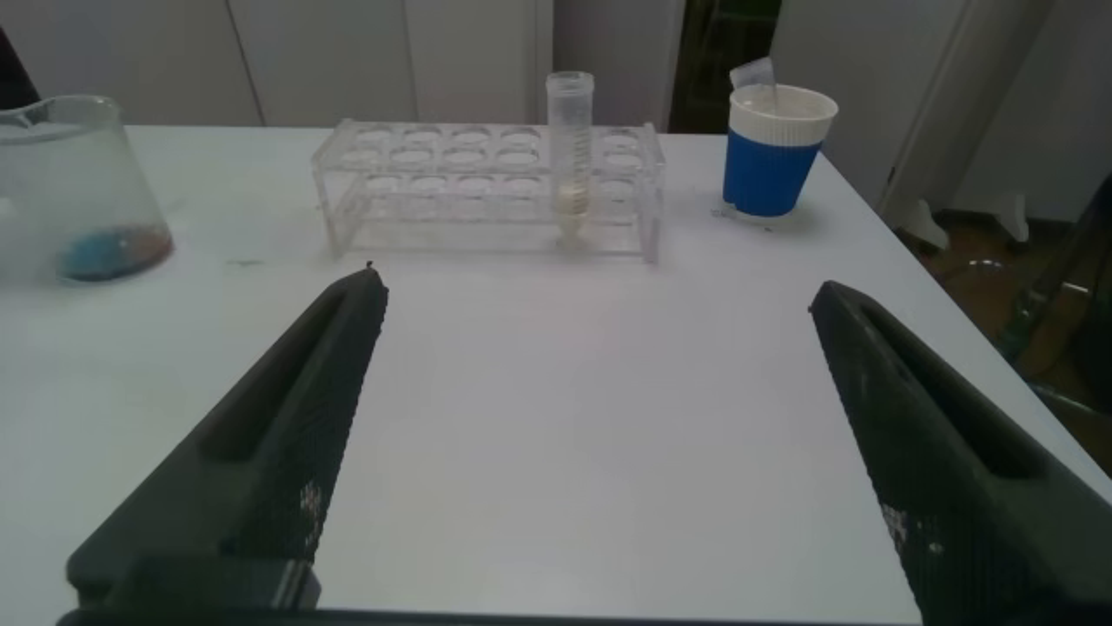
* **the cup located at x=782, y=119 longest visible dimension:** 4 in
